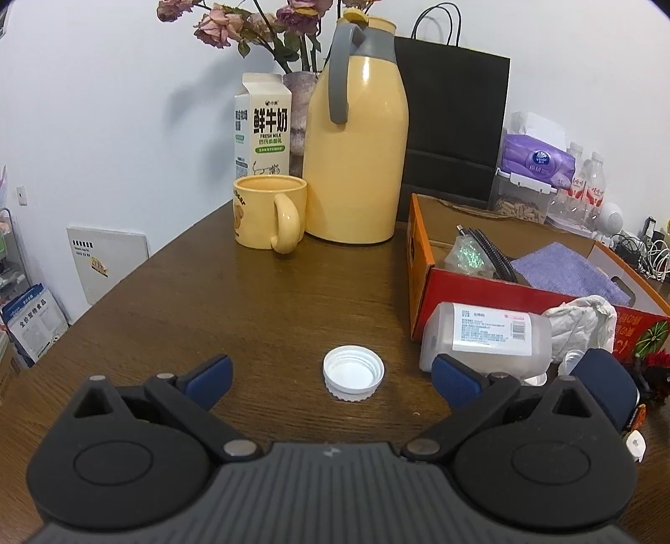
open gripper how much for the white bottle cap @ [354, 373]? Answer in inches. 1.6 inches
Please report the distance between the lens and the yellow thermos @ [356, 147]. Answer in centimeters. 35.0 centimeters
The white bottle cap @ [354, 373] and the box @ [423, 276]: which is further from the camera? The box
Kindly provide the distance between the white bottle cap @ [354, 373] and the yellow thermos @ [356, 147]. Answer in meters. 0.267 meters
